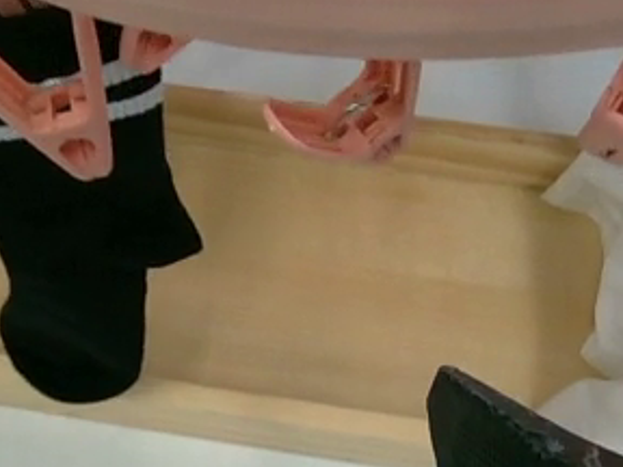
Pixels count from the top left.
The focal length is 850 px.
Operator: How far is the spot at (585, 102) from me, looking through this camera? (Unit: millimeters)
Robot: 705 mm
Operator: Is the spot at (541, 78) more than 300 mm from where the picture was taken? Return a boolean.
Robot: True
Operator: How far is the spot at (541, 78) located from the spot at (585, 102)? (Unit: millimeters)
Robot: 38 mm
